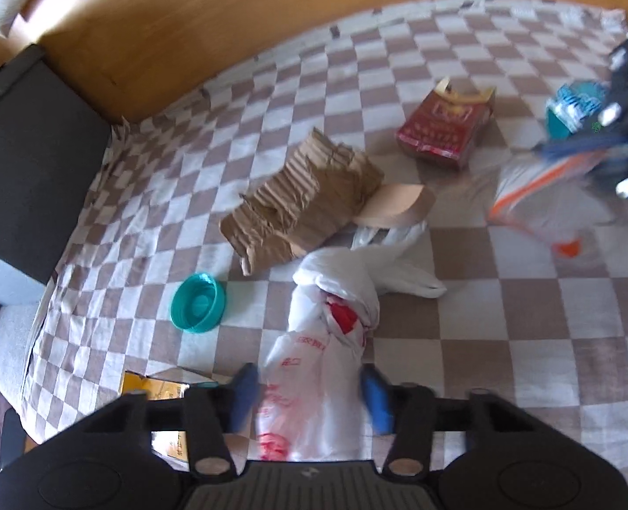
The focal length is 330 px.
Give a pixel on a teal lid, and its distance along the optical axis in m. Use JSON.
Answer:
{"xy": [198, 302], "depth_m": 0.260}

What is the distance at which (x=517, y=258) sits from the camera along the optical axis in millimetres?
177

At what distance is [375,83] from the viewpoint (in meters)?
0.327

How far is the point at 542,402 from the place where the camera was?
0.424 feet

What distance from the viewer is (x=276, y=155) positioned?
32.7cm

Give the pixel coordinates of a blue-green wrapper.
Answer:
(573,106)

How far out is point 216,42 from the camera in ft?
1.421

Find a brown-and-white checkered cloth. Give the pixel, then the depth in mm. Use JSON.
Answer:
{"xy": [507, 348], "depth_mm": 154}

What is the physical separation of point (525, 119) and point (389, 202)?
0.538 ft

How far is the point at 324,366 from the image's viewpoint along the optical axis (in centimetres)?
14.0

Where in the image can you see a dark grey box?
(16, 159)

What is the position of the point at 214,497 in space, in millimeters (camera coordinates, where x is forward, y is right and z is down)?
(45, -18, 43)

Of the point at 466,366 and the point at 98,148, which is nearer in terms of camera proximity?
the point at 466,366

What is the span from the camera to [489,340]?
0.161 m

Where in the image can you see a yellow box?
(151, 387)

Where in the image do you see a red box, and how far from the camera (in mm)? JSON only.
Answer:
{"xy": [446, 123], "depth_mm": 222}

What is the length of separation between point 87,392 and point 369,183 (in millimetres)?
353

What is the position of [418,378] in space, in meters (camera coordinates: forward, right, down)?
(0.166, 0.059, 0.067)

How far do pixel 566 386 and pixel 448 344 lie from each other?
0.249 feet

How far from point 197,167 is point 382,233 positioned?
0.272 m

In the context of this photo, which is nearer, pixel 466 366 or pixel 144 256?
pixel 466 366

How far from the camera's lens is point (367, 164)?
0.733ft

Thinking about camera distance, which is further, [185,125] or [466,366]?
[185,125]
